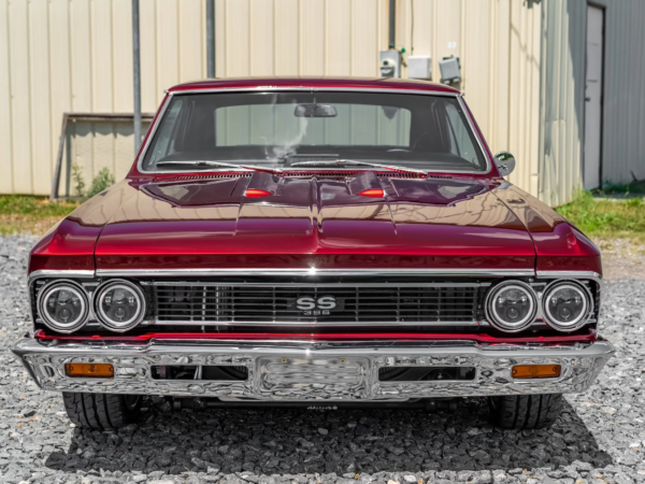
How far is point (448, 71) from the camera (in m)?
9.51
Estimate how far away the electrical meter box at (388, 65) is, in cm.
974.2
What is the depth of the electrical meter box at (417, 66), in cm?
965.6
